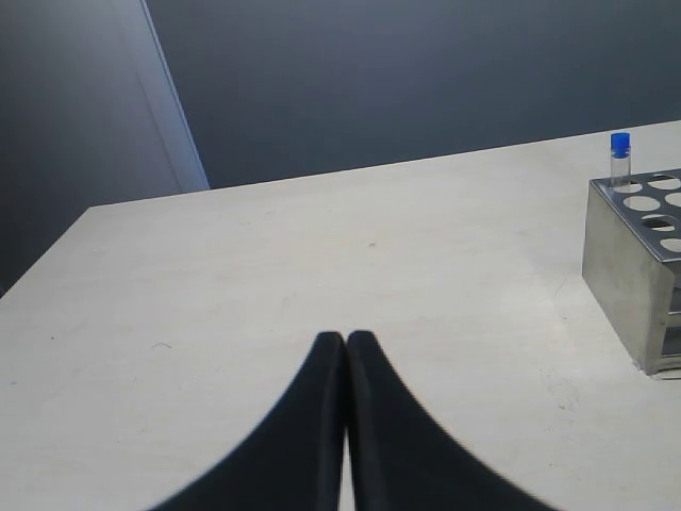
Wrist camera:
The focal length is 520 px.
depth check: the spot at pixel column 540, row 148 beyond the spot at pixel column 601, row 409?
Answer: yes
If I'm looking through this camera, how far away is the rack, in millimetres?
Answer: 368
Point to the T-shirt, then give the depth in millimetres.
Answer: no T-shirt in this image
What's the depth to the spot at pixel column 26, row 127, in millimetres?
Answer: 1041
